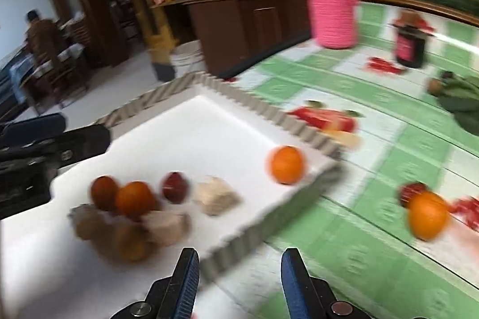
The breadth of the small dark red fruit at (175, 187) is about 23 mm.
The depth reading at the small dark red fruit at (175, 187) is 221 mm.
